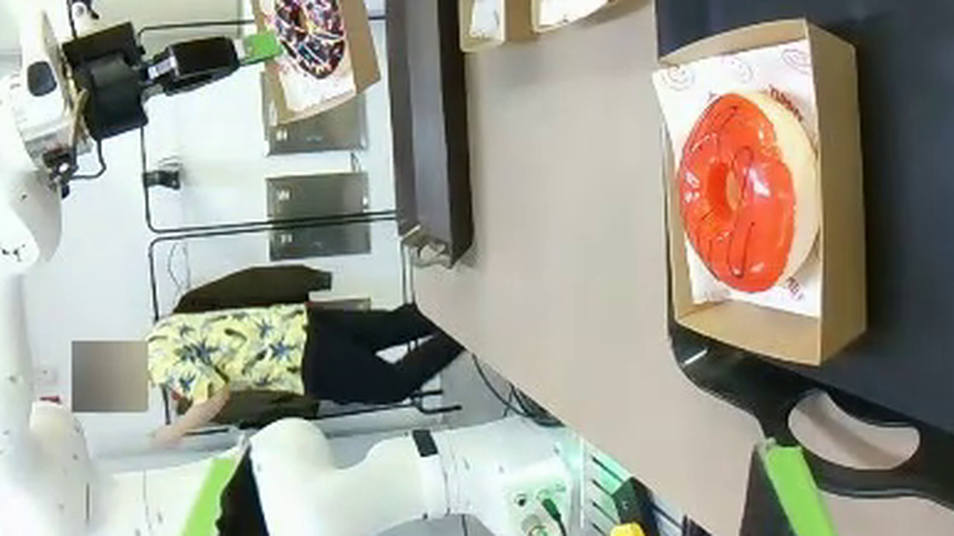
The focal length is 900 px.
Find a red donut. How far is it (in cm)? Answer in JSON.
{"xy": [747, 159], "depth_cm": 39.4}
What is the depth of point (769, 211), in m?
0.384
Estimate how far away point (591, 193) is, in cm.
66.3
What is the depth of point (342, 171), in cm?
446.0
